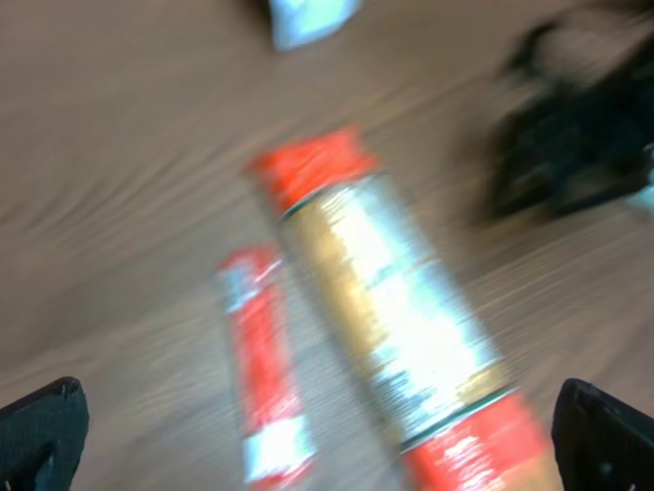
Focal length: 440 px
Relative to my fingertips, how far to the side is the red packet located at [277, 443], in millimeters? 22 mm to the left
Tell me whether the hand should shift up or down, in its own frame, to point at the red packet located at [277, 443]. down
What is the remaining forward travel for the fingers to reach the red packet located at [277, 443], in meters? 0.124 m
